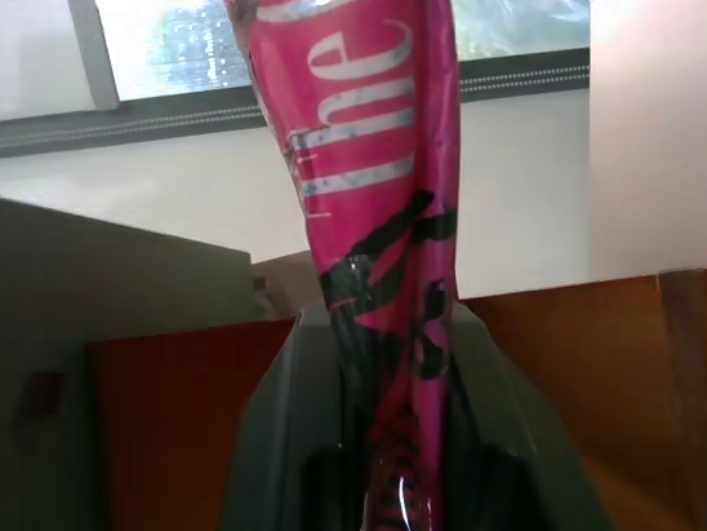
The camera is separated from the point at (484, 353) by 2.9 inches.
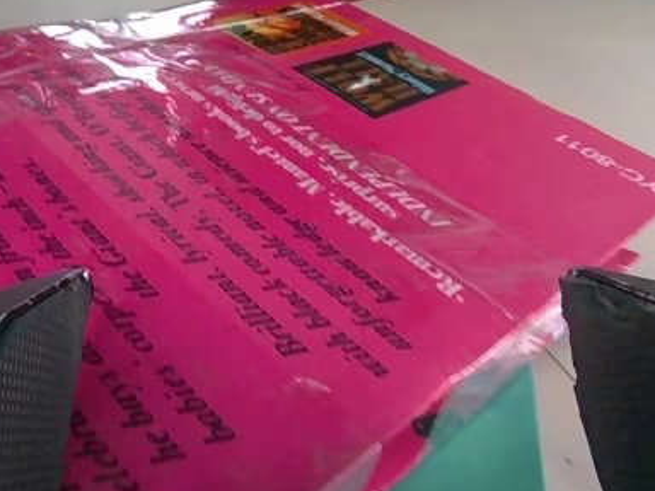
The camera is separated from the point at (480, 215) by 6.4 inches.
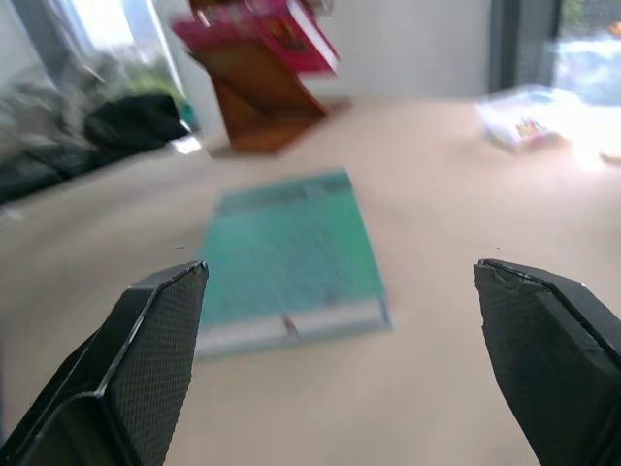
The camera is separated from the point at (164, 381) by 2.9 inches.
